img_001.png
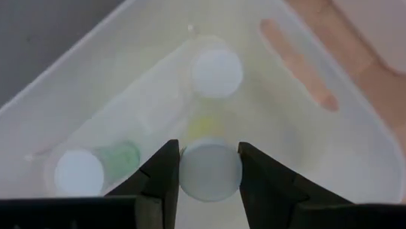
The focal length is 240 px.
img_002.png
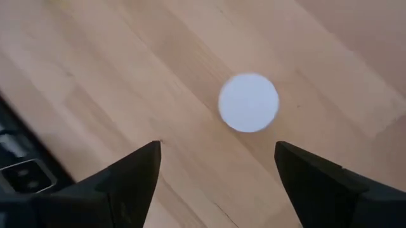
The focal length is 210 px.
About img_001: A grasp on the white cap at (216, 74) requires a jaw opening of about 25 mm.
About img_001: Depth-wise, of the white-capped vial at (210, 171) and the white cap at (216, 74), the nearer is the white-capped vial.
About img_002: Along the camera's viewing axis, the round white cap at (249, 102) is 154 mm out.
